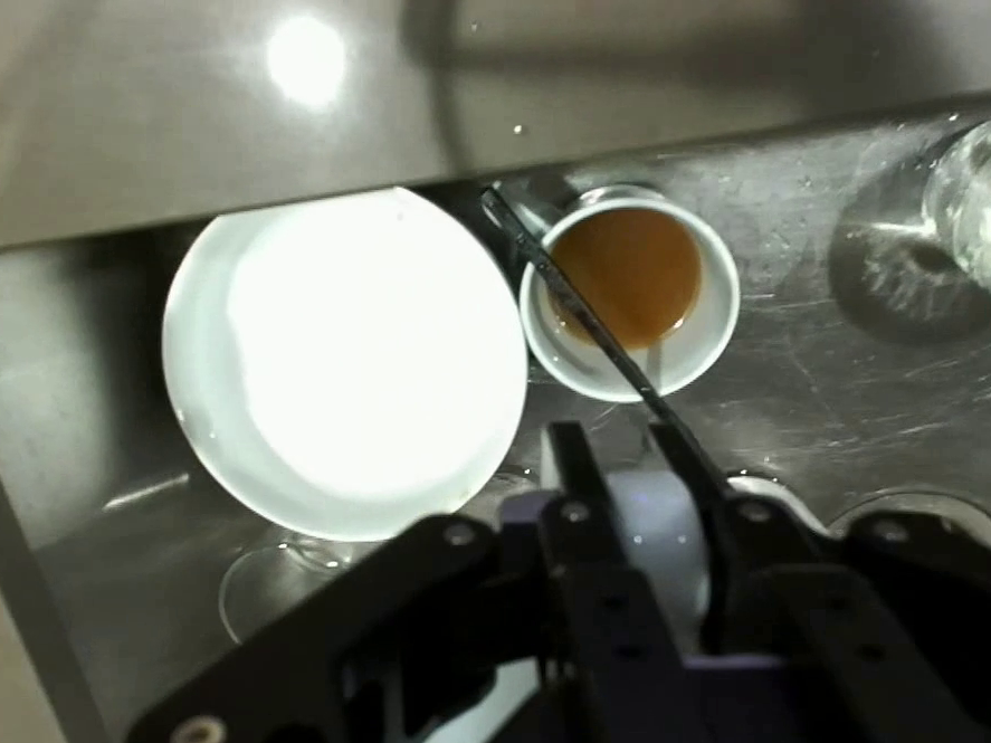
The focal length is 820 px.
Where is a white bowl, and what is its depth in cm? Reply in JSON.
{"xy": [346, 355], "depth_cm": 36.4}
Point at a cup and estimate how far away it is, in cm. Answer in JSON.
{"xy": [674, 361], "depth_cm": 35.9}
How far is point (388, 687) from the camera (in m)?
0.105
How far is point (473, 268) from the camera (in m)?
0.338
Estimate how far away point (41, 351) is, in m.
0.325
